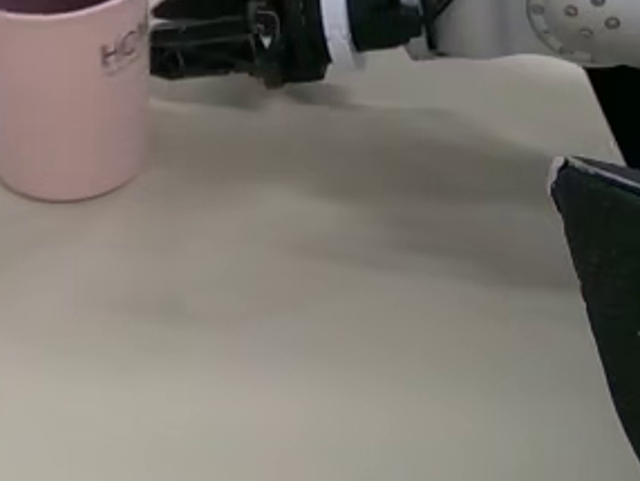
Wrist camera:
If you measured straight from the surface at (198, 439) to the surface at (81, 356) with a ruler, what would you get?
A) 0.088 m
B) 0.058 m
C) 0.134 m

B)

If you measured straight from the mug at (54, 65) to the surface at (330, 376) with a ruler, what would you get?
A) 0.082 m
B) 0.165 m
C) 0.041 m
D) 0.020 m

B)

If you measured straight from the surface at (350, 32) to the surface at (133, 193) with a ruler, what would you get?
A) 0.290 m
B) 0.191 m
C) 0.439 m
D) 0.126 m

D)

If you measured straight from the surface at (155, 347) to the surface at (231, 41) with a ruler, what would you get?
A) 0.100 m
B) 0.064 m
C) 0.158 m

C)

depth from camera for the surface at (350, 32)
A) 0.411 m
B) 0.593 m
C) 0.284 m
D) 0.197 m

A)

